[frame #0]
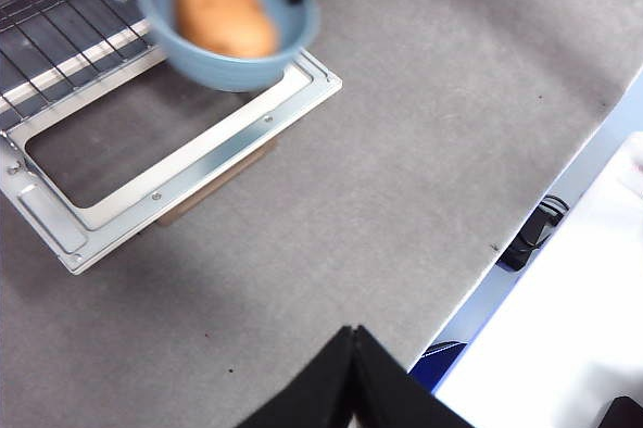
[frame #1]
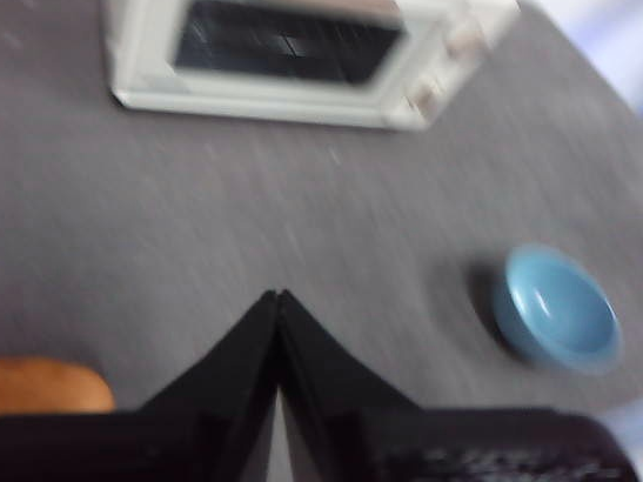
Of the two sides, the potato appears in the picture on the left.
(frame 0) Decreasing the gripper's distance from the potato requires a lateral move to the left.
